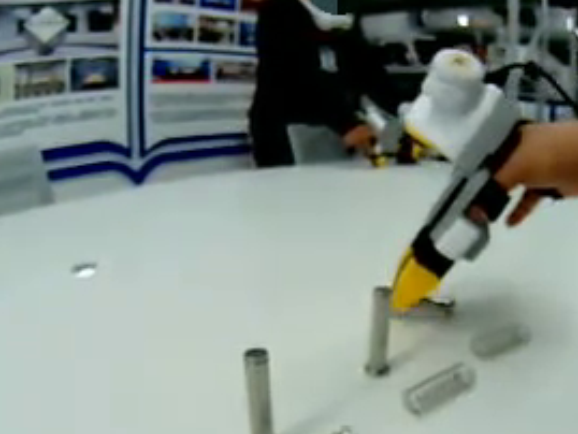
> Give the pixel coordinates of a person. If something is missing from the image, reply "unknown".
(316, 54)
